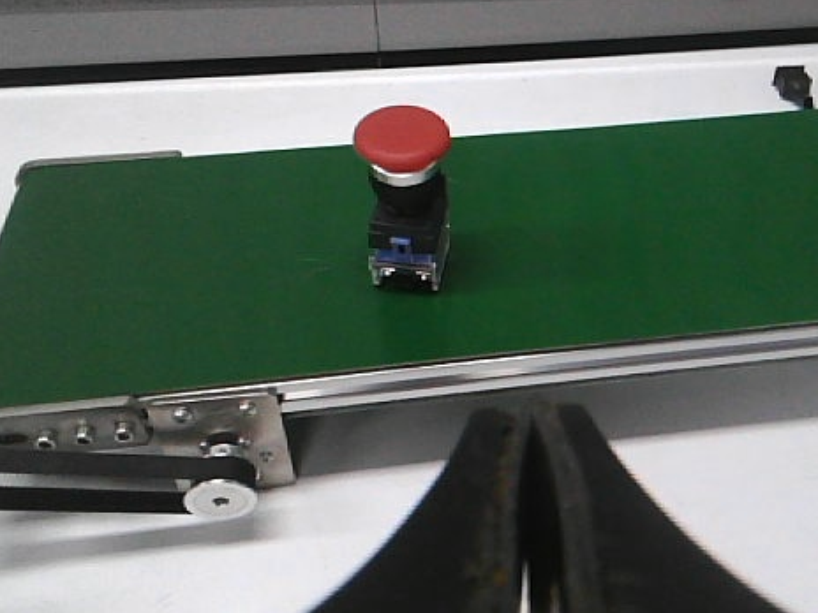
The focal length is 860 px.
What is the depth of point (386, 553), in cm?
7.9
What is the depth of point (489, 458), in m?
0.101
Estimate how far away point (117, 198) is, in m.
0.416
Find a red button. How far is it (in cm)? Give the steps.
Position in the image: (399, 138)
Endpoints: (355, 139), (450, 139)
Apparent size = 450 − 355 = 95 px
Actual size ≈ 3.6 cm
Depth = focal length × actual size ÷ apparent size = 860 × 3.6 ÷ 95 = 32.6 cm
